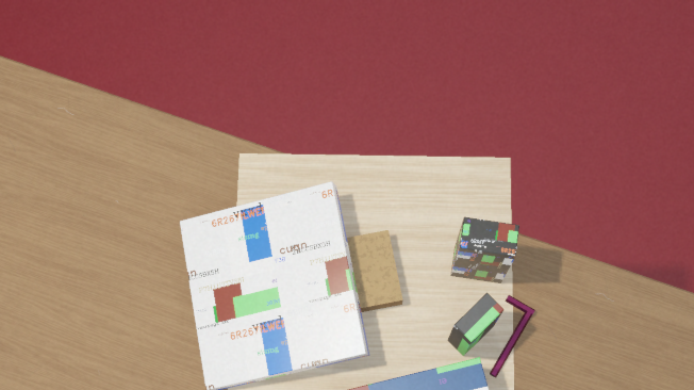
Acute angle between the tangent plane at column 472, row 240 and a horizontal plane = 0 degrees
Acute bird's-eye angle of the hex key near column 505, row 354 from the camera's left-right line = 59 degrees
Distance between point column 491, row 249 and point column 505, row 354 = 4.8 inches
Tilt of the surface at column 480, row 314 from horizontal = 0 degrees
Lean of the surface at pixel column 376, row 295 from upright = 90 degrees
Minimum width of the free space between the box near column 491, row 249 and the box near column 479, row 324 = 1.1 inches
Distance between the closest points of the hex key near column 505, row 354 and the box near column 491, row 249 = 0.5 inches
